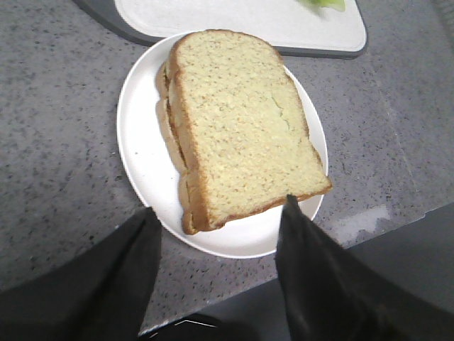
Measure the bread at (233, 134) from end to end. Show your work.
Physical size ≈ 13.7 cm
Edge pixels: (199, 32), (259, 212)
Size in pixels = √((259 - 199)² + (212 - 32)²) = 190 px
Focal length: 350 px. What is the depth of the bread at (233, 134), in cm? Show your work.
Distance = focal length · physical size / size in pixels = 350 · 13.7 / 190 = 25.2 cm
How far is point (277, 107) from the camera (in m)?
0.273
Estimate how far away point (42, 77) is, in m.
0.235
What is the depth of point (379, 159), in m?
0.379
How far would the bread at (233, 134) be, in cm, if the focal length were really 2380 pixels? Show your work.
Distance = focal length · physical size / size in pixels = 2380 · 13.7 / 190 = 171.6 cm
